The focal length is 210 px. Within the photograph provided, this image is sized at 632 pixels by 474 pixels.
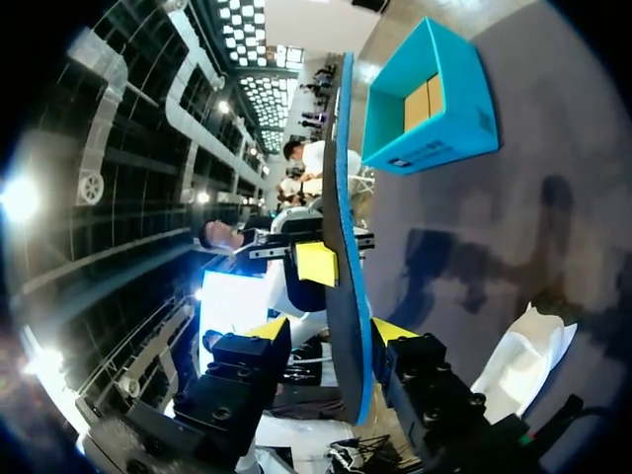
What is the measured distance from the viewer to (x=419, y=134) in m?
0.306

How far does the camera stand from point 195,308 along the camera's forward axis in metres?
5.715

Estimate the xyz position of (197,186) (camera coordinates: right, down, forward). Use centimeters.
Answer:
(-417.4, -177.8, 539.1)

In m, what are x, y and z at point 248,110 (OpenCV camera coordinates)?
(-3.119, -5.065, 6.319)

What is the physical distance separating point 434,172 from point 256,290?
66.56 inches

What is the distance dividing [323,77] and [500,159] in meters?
7.535

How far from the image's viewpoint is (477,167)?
0.307 metres

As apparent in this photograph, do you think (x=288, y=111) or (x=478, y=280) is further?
(x=288, y=111)

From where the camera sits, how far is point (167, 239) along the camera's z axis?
4483 millimetres

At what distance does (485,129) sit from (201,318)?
2.107 m

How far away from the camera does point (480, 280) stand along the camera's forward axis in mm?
290

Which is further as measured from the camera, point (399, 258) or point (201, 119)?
point (201, 119)

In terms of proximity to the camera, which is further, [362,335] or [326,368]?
[326,368]

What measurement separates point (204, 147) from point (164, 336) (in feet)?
18.883

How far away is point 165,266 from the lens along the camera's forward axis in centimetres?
445.7

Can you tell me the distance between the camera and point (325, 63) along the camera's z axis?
16.469 ft

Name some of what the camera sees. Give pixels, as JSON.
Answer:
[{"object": "insole", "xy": [345, 248]}]

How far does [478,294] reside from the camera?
28.8 cm
